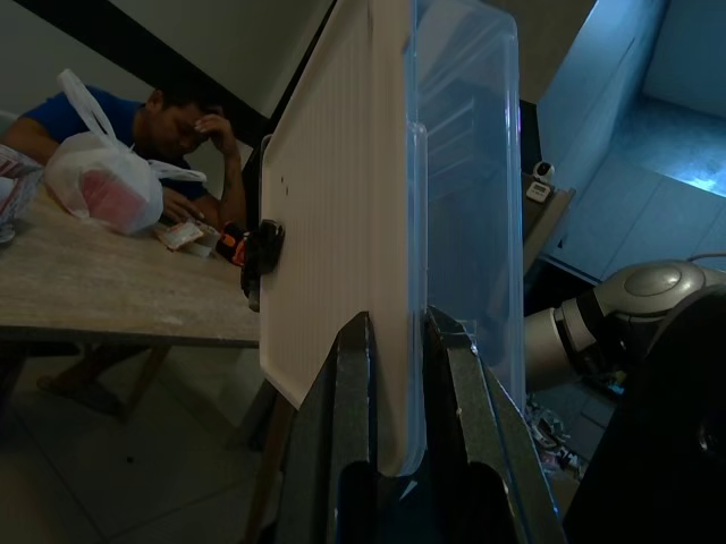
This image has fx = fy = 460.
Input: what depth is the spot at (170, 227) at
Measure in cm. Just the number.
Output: 93.5
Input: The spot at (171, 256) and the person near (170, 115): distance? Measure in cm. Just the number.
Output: 35.8
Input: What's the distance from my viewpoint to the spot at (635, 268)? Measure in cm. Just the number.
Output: 35.8
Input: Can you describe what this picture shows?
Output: A gripper holds a pale ridged panel and a clear plastic piece upright, while a man in a blue shirt sits at a table with a white plastic bag on it and part of a robot arm shows on the right.
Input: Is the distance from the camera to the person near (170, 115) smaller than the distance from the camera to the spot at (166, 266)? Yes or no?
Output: no
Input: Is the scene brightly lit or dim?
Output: The scene is dim, with much of it in shadow.
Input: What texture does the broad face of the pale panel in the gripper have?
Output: It has fine parallel ridges running along it.
